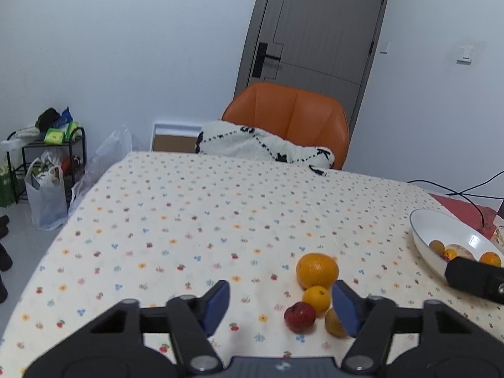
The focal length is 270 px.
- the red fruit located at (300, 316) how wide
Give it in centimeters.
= 2.4
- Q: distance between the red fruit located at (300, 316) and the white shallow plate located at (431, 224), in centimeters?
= 31.3
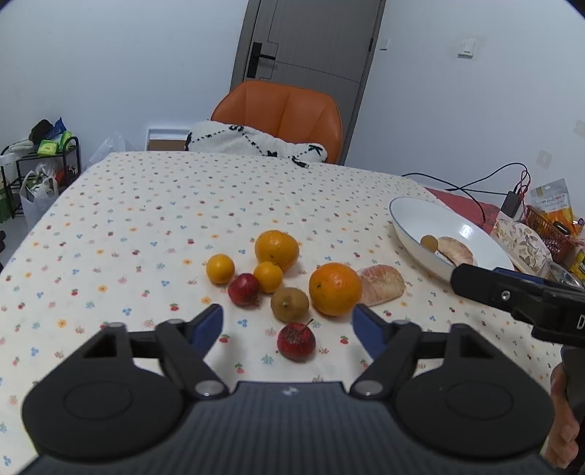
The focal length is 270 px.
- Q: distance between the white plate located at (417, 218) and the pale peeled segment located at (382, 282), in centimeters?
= 19.2
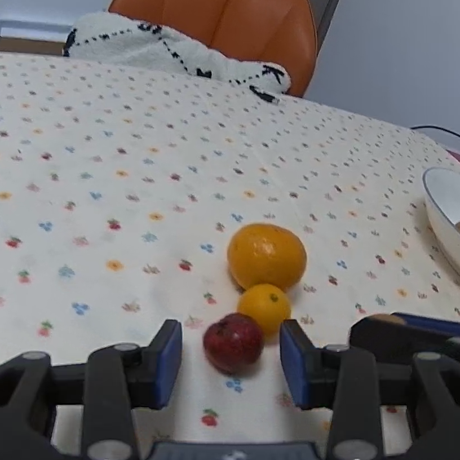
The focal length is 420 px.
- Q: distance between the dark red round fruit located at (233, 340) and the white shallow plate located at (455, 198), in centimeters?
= 31.5
